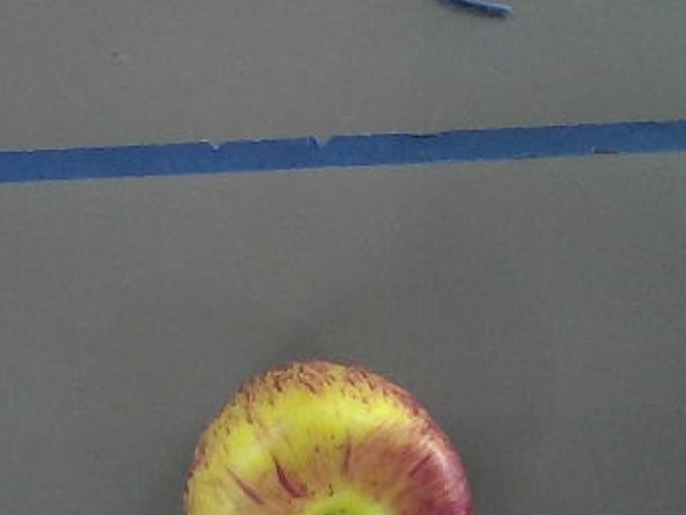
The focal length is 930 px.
**What's the range from the camera to the spot at (x=50, y=392) (centimetres)?**
roughly 26.8 cm

**What distance separates the spot at (x=72, y=346) from the camera (centimetres)?**
roughly 27.0 cm

**What depth does the camera see the spot at (x=188, y=254) at (centimetres)?**
roughly 27.7 cm

**Could you estimate how far the spot at (x=324, y=250) is from the camera (centimetres)?**
roughly 28.2 cm

**Camera distance of the spot at (x=661, y=340) (centimetres)?**
roughly 29.5 cm

**Tell me how far into the scene the spot at (x=669, y=494) sits, measured from the camera. (in centimetres)**
roughly 29.1 cm

